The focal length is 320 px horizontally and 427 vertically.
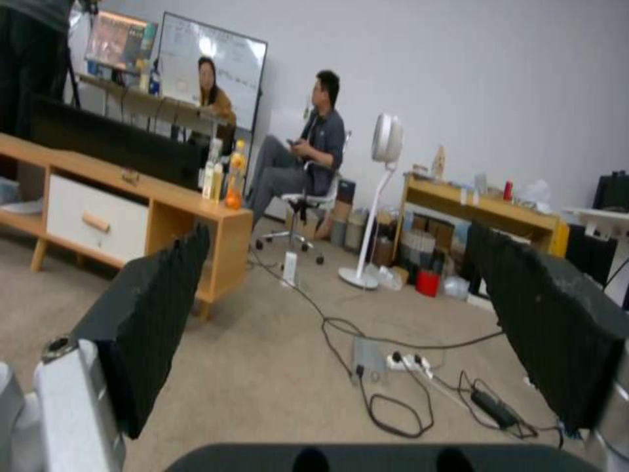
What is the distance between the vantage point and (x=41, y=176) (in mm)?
1496

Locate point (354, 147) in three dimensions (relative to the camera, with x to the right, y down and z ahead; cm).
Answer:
(48.3, -84.9, 415.9)

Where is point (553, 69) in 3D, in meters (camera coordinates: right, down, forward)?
(2.786, -1.457, 3.753)

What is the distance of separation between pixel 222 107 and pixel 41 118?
1637 mm

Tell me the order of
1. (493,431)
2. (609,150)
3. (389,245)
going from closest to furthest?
(493,431), (389,245), (609,150)

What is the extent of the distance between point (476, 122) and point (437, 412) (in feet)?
11.312

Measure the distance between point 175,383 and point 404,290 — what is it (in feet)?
6.781

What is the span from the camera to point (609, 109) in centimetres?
371.7

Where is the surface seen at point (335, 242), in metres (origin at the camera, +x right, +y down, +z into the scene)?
(0.215, 0.065, 3.665)

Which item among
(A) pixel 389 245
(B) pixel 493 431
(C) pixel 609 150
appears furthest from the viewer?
(C) pixel 609 150

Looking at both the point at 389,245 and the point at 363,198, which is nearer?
the point at 389,245

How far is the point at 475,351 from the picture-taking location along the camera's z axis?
74.60 inches

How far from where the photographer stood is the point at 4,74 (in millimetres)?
1964

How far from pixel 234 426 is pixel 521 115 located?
4257 mm

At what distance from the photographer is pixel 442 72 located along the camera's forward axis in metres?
3.928

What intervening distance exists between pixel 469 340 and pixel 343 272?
0.964m

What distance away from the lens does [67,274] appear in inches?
54.74

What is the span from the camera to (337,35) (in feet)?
13.428

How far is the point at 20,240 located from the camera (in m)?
1.564

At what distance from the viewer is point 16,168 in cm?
148.5

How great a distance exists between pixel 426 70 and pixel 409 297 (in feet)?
8.061

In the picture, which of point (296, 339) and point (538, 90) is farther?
point (538, 90)

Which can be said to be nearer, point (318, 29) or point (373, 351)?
point (373, 351)
